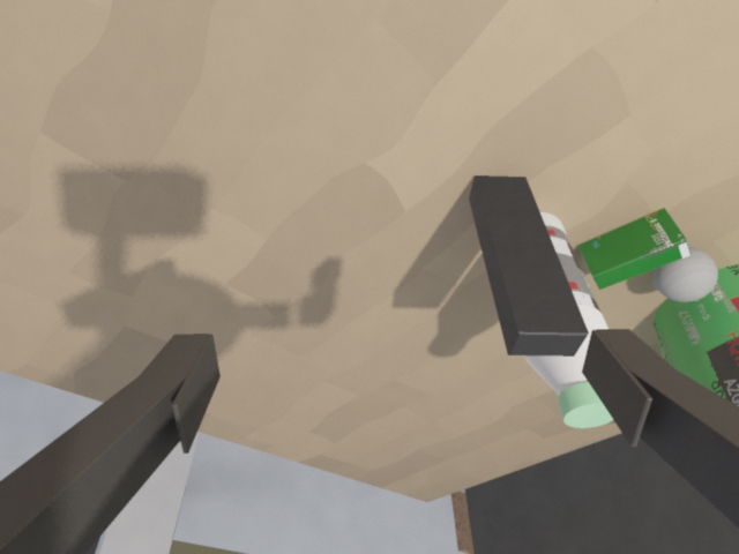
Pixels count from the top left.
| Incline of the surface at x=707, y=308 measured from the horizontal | 83° |
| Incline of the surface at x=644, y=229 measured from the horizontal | 90° |
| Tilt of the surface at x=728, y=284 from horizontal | 83° |
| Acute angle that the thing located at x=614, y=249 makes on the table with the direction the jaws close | 36° |
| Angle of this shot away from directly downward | 47° |
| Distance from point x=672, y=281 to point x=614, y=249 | 0.05 metres |
